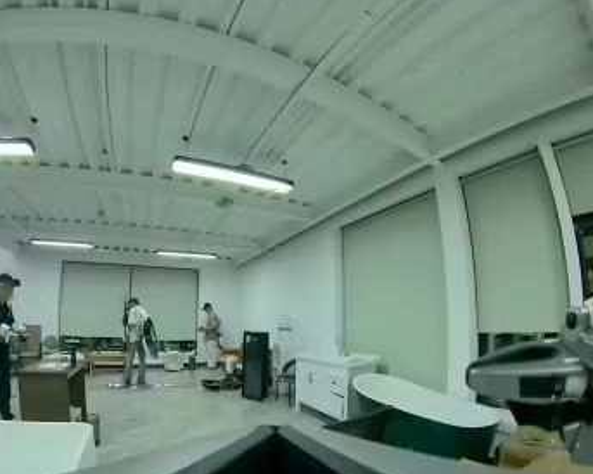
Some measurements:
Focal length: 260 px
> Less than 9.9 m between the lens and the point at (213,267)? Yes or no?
Yes.
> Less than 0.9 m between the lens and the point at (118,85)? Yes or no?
No.
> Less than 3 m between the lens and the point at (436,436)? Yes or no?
Yes.
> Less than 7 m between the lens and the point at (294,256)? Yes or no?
Yes.
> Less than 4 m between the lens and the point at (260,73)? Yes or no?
Yes.
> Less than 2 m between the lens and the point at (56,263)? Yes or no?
No.
